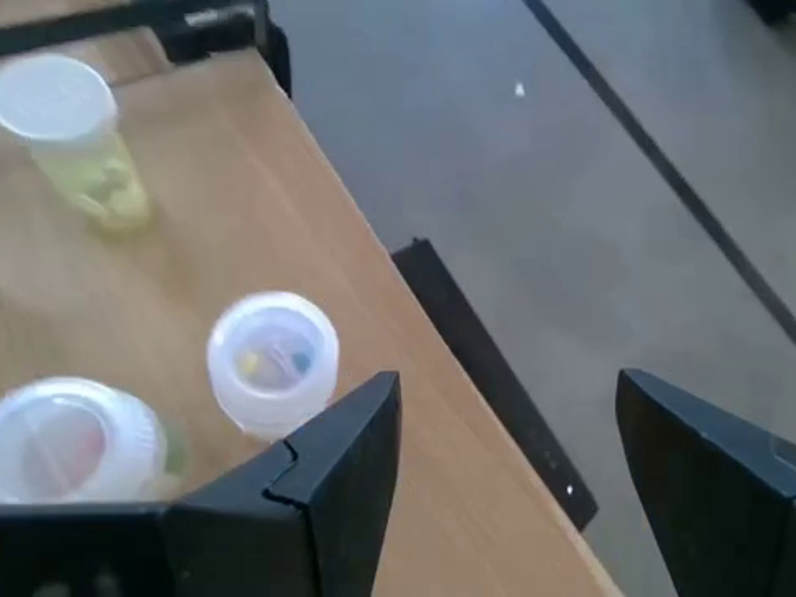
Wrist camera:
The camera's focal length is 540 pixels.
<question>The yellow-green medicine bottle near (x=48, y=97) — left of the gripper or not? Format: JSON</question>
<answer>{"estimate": true}</answer>
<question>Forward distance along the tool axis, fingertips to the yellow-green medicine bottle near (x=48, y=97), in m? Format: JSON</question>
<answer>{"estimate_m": 0.049}</answer>
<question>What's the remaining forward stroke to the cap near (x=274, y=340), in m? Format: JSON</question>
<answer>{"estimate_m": 0.023}</answer>
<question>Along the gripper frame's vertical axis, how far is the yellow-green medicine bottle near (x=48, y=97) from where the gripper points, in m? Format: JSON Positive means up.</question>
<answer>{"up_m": 0.056}</answer>
